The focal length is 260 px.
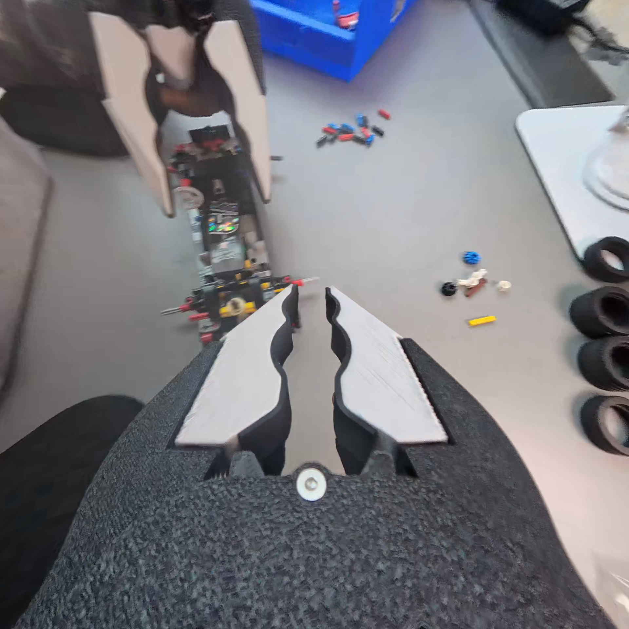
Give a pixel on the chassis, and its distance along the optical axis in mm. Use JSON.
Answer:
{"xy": [224, 238], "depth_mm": 198}

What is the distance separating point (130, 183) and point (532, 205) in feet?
1.40

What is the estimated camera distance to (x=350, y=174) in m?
0.29

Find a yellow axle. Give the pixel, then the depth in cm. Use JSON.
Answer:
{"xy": [481, 321], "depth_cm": 23.2}

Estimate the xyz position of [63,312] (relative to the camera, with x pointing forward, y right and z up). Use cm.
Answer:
(23.6, -22.4, 0.2)

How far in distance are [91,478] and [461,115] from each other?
0.50 m

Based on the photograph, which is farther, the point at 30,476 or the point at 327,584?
the point at 30,476

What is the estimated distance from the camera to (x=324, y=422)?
209 millimetres

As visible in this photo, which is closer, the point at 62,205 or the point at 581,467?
the point at 581,467

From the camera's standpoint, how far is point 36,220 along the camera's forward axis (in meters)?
0.25

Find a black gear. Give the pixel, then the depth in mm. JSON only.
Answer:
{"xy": [448, 288], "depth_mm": 238}

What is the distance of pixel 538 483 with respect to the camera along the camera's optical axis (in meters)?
0.20

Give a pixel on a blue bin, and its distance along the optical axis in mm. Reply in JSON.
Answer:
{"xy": [323, 37], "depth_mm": 294}

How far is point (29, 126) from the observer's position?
0.930 feet

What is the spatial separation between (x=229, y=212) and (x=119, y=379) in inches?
6.45

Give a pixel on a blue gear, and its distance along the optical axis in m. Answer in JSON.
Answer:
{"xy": [471, 257], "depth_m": 0.250}

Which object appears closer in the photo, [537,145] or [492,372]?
[492,372]

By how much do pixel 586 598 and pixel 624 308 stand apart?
0.956ft

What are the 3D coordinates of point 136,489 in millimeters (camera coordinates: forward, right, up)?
(54, -37, -36)

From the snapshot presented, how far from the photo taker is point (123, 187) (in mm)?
280

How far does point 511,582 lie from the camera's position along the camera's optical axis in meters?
0.04

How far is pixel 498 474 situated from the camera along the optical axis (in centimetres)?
5.7
